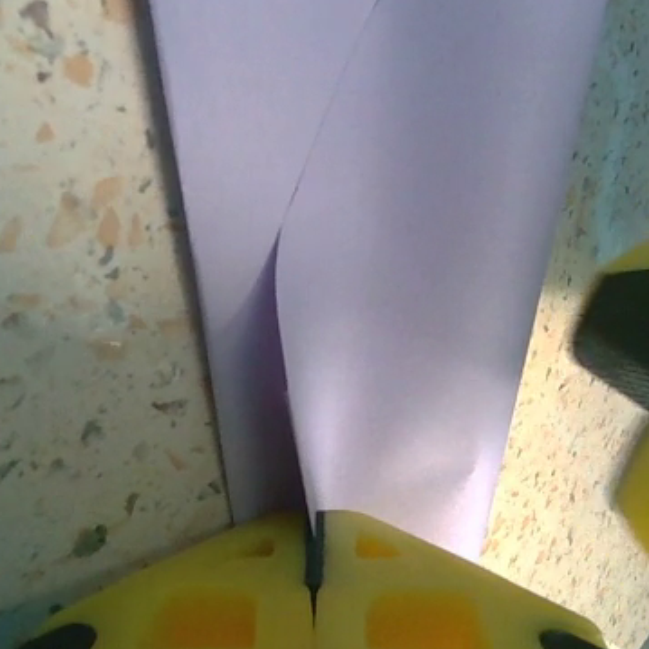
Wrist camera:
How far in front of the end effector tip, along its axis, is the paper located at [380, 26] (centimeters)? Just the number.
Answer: 1.3
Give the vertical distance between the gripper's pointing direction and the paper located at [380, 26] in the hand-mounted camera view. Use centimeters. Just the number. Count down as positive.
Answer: -6.4
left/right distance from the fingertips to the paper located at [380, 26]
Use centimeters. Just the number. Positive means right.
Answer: +0.7
